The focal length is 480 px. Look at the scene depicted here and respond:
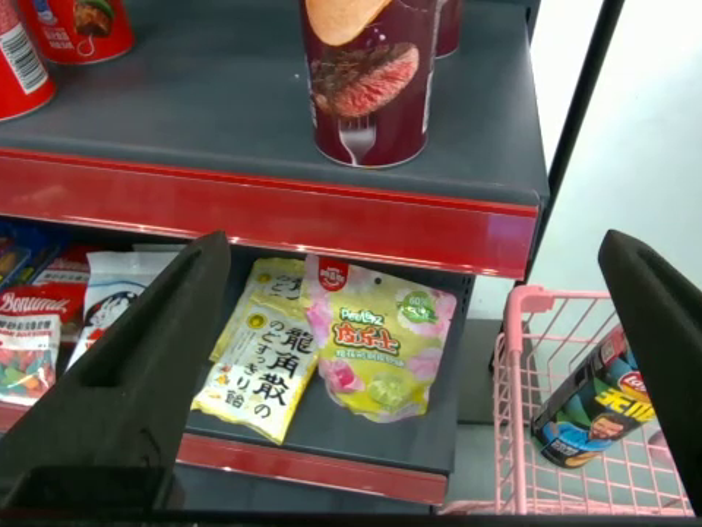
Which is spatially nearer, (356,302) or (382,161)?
(382,161)

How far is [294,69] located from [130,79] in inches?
4.45

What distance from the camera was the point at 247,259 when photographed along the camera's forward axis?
0.780 m

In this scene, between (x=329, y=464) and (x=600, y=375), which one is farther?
(x=329, y=464)

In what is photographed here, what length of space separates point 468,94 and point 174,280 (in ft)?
0.847

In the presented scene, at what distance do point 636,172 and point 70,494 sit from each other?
215.9 centimetres

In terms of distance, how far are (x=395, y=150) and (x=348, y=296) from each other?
293 mm

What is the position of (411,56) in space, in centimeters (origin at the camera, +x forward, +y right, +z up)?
(21.3, 2.7, 9.2)

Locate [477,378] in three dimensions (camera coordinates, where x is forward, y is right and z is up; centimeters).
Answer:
(116.2, 31.1, -28.2)

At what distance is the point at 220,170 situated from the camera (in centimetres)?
26.9

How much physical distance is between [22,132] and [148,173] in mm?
86

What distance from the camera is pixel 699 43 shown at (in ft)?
7.780

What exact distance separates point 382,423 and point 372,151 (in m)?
0.438

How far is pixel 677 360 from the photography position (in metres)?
0.087

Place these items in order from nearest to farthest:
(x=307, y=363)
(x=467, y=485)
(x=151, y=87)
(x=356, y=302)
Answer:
(x=151, y=87), (x=356, y=302), (x=307, y=363), (x=467, y=485)

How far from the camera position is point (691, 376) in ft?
0.273

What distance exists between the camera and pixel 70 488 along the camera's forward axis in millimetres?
65

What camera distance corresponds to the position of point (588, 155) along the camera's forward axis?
1.889 meters

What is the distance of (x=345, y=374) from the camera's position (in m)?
0.569

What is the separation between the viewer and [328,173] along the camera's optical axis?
0.258 m

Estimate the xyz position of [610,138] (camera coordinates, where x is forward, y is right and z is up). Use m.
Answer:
(1.957, 1.089, 0.524)

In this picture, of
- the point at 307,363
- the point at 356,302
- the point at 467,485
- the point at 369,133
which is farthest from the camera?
the point at 467,485
